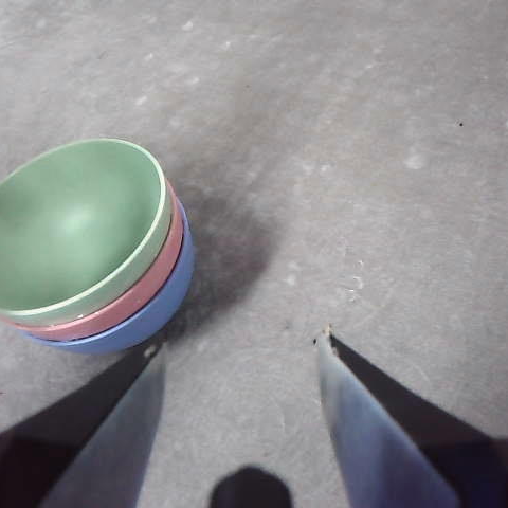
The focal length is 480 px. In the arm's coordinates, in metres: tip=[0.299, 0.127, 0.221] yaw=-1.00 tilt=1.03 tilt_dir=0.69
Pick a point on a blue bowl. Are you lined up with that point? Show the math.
Blue bowl: at (158, 311)
Going straight down, the gripper lands at: (305, 495)
Gap right in the picture ≈ -0.089 m
Gap up in the picture ≈ 0.106 m
Picture right, in the arm's axes = (cos(yaw), sin(yaw)) = (cos(-1.00), sin(-1.00)) = (0.540, -0.841)
Picture up, in the arm's axes = (-sin(yaw), cos(yaw)) = (0.841, 0.540)
Move = gap right × picture right + gap up × picture up = -0.089 × (0.540, -0.841) + 0.106 × (0.841, 0.540) = (0.041, 0.132) m
Goal = tip + move = (0.299, 0.127) + (0.041, 0.132) = (0.340, 0.259) m
Length of the move = √(0.041² + 0.132²) = 0.138 m
Lined up (within 0.02 m)? 0.138 ≥ 0.02, so no
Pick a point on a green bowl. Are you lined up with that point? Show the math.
Green bowl: at (78, 219)
Going straight down, the gripper lands at: (305, 495)
Gap right in the picture ≈ -0.172 m
Gap up in the picture ≈ 0.206 m
Picture right, in the arm's axes = (cos(yaw), sin(yaw)) = (cos(-1.00), sin(-1.00)) = (0.540, -0.841)
Picture up, in the arm's axes = (-sin(yaw), cos(yaw)) = (0.841, 0.540)
Move = gap right × picture right + gap up × picture up = -0.172 × (0.540, -0.841) + 0.206 × (0.841, 0.540) = (0.080, 0.256) m
Goal = tip + move = (0.299, 0.127) + (0.080, 0.256) = (0.379, 0.383) m
Length of the move = √(0.080² + 0.256²) = 0.268 m
Lined up (within 0.02 m)? 0.268 ≥ 0.02, so no
